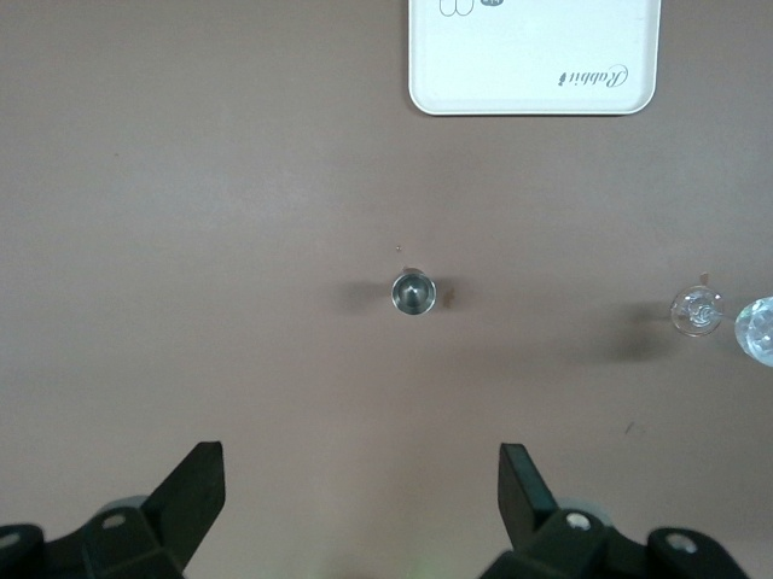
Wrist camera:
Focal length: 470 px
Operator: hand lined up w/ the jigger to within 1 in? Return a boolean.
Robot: False
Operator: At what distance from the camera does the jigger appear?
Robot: Approximately 20.5 in
